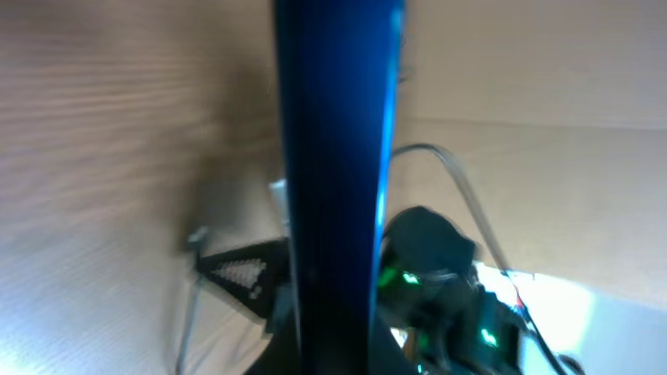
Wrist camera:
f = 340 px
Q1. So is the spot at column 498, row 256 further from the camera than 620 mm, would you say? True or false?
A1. True

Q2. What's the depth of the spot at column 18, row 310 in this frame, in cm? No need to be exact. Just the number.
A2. 21

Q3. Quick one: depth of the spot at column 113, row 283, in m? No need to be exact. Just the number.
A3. 0.27

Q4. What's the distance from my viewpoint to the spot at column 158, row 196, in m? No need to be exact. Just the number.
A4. 0.29

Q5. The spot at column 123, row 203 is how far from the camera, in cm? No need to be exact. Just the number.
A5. 27

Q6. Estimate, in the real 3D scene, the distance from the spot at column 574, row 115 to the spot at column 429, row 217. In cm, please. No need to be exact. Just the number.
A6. 67

